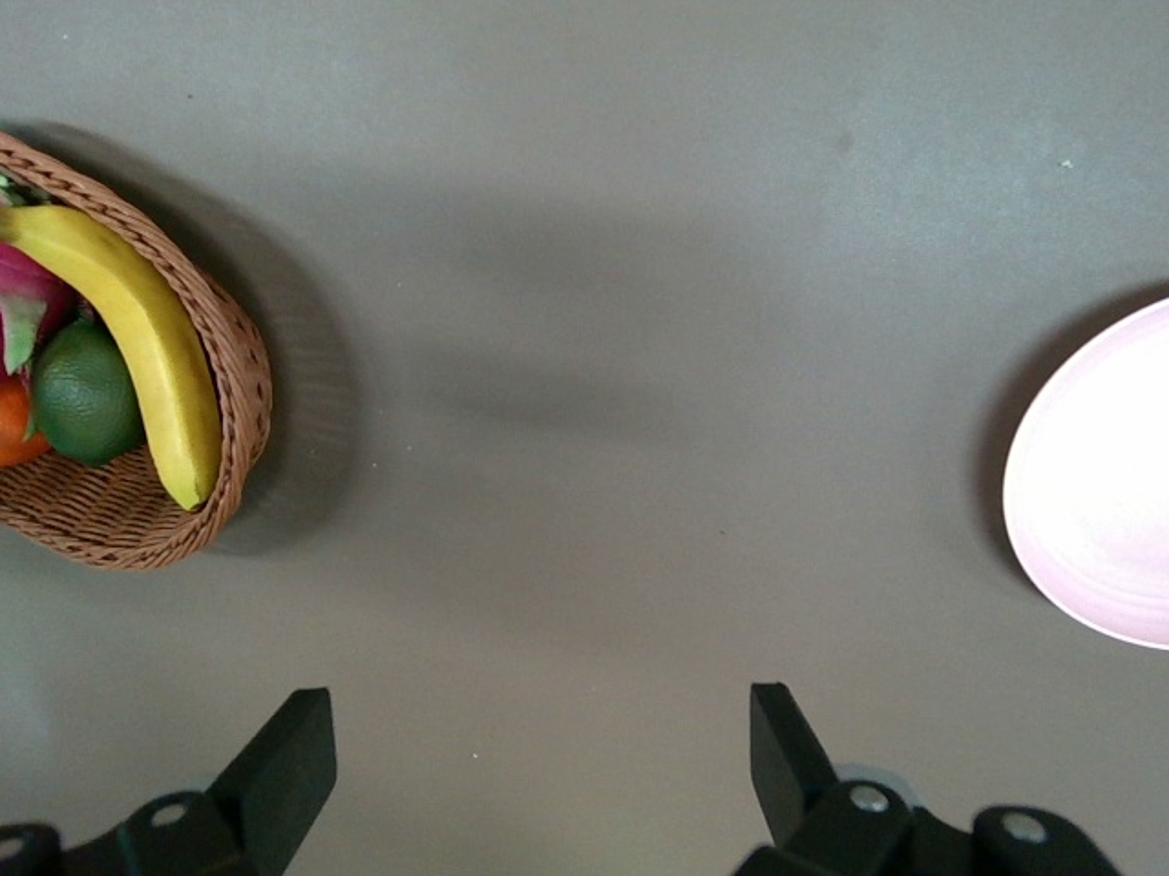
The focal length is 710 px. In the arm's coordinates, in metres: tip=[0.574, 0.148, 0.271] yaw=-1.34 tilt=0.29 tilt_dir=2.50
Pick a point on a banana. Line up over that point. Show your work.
Banana: at (70, 245)
Spot straight below the gripper: (669, 405)
Offset right in the picture ≈ -0.323 m
Offset up in the picture ≈ 0.098 m
Picture right, in the arm's axes = (cos(yaw), sin(yaw)) = (cos(-1.34), sin(-1.34)) = (0.229, -0.973)
Picture up, in the arm's axes = (-sin(yaw), cos(yaw)) = (0.973, 0.229)
Move = offset right × picture right + offset up × picture up = -0.323 × (0.229, -0.973) + 0.098 × (0.973, 0.229) = (0.021, 0.337) m
New position = tip + move = (0.574, 0.148) + (0.021, 0.337) = (0.595, 0.485) m
Distance to move = √(0.021² + 0.337²) = 0.338 m
Already lined up (within 0.02 m)? 0.338 ≥ 0.02, so no
